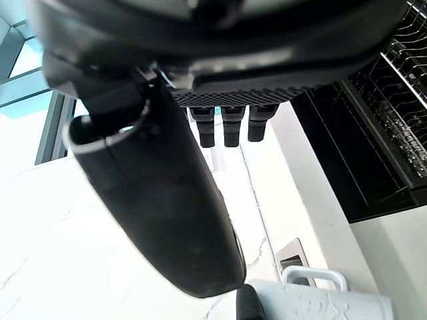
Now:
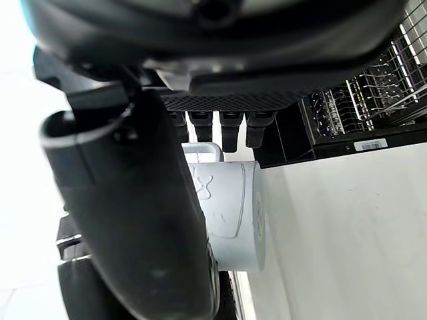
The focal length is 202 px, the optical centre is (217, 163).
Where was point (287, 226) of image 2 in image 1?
[397, 294]
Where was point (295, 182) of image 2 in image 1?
[395, 236]
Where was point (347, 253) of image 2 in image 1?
out of view
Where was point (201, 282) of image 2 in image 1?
on the gripper
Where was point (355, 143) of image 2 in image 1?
out of view
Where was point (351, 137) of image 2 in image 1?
out of view
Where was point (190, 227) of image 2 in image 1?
on the gripper
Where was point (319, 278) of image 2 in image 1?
out of view
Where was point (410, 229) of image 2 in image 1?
out of view
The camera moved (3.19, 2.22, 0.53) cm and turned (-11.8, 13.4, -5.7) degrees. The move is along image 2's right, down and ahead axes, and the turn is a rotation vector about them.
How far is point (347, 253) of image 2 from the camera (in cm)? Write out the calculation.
In image 1: out of view, so can't triangulate
Depth ~ 28.3 cm
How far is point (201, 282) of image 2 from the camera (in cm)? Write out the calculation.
In image 1: it moves with the camera, so can't triangulate
Depth ~ 7.8 cm
